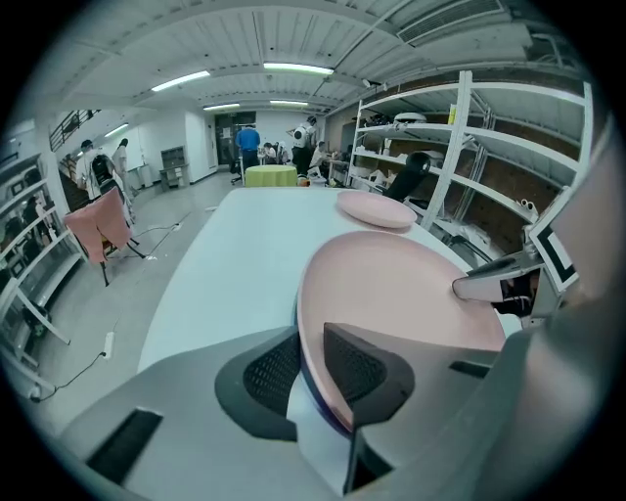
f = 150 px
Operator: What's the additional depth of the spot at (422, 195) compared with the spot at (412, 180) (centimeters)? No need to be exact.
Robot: about 71 centimeters
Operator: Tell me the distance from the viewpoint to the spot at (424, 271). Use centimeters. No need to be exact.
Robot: about 19 centimeters
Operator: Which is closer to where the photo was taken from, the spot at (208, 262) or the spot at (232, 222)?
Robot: the spot at (208, 262)
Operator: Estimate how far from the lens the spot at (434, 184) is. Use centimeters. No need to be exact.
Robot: about 159 centimeters
